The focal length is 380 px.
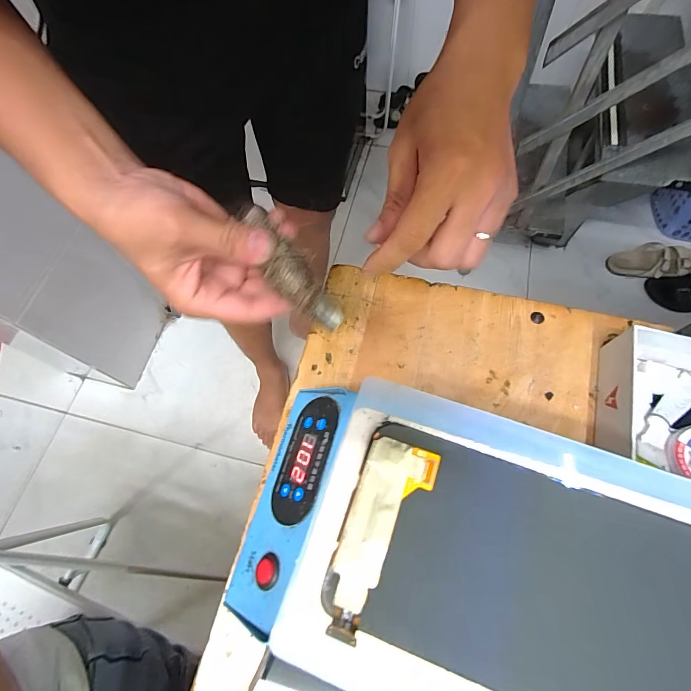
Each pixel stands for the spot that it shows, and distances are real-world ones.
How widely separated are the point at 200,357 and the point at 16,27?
0.878 metres

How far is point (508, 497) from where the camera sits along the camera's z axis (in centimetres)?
15.5

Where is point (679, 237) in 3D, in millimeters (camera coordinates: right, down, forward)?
(1012, -328, 1154)

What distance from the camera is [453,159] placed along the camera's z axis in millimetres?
212

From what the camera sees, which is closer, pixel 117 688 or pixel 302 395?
pixel 302 395

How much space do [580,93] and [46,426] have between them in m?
1.396

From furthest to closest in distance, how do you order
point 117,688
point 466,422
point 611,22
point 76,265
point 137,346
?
point 137,346, point 76,265, point 611,22, point 117,688, point 466,422

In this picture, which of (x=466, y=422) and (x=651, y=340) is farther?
(x=651, y=340)

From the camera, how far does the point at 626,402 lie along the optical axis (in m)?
0.256

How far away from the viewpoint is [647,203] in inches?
47.35

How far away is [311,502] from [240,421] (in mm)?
840

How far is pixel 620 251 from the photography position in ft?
3.772

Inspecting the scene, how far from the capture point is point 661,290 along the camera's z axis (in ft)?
3.498

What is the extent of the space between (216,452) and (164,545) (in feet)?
0.744

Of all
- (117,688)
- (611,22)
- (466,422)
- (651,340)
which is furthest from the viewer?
(611,22)

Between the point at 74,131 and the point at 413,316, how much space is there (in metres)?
0.276

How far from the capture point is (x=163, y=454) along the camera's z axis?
97.0 centimetres

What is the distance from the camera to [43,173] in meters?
0.246

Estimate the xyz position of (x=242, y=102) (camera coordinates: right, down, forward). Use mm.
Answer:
(-119, -280, 440)

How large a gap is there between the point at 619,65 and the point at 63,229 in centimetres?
128.4

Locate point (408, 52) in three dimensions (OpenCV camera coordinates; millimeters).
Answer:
(214, -991, 1292)

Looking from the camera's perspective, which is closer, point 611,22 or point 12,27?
point 12,27

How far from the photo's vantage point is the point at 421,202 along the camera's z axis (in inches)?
8.84
